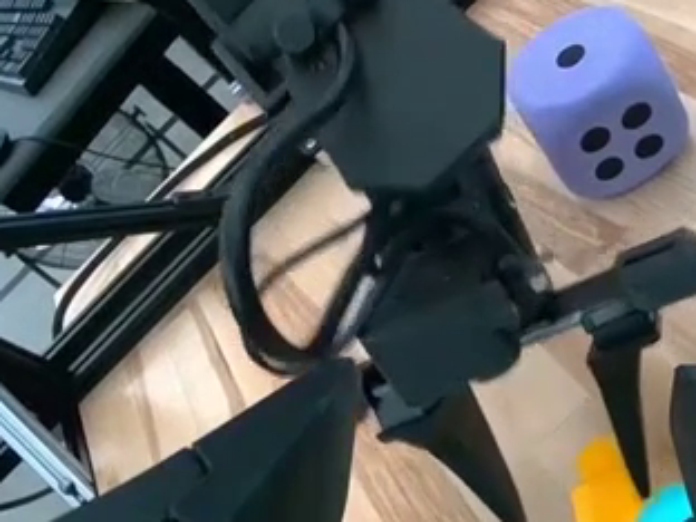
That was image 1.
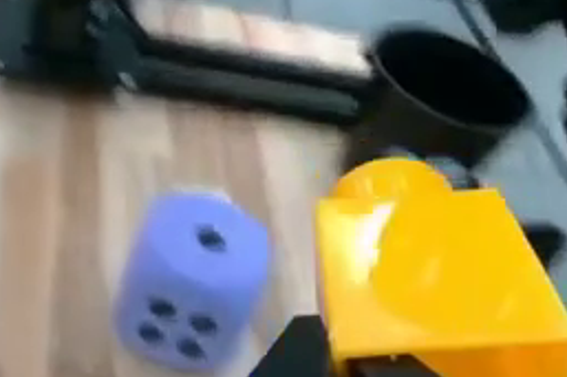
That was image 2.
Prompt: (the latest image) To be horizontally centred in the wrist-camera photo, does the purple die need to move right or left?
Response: right

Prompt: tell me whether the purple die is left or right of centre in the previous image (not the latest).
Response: right

